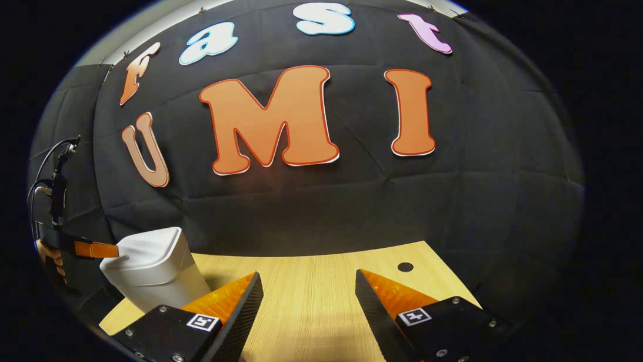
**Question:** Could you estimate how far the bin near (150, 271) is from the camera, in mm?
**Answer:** 180mm.

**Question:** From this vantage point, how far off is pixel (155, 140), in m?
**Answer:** 0.400m.

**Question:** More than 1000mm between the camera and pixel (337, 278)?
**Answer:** Nope.

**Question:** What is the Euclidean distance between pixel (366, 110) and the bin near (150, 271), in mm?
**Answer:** 596mm.

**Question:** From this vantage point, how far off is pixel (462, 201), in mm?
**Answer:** 538mm.

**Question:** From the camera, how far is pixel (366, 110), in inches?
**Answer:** 17.2in.

